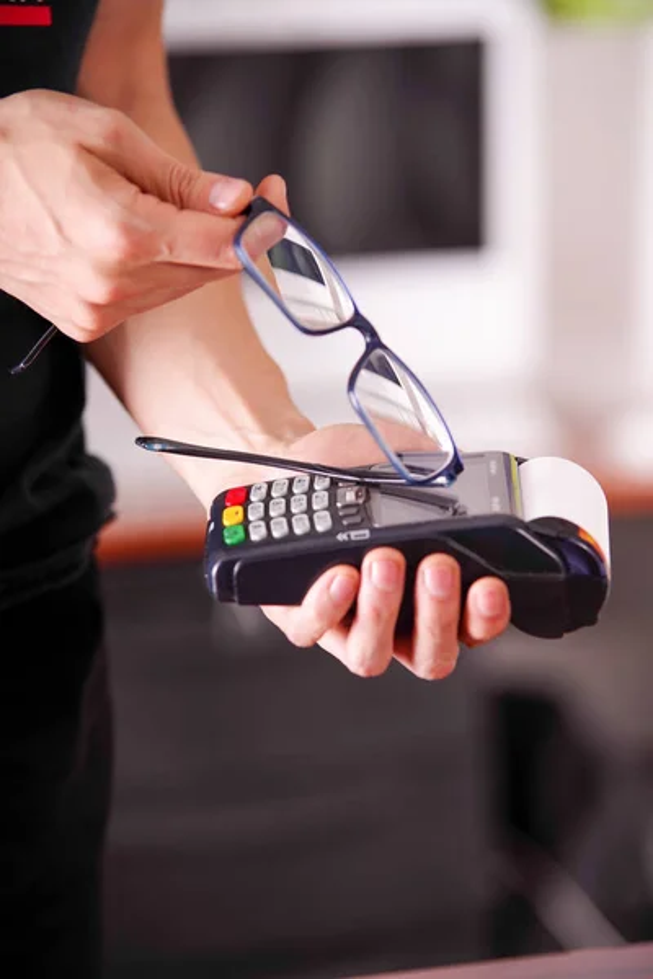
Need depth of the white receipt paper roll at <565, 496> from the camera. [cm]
Maybe 87.2 centimetres.

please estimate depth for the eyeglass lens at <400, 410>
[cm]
Depth: 90.7 centimetres.

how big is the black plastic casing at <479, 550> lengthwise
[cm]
About 16.3 centimetres.

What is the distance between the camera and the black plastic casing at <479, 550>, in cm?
Around 85.7 centimetres.

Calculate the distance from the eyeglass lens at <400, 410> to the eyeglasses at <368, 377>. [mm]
Straight line: 26 millimetres.

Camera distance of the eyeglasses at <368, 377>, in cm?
Maybe 88.9 centimetres.

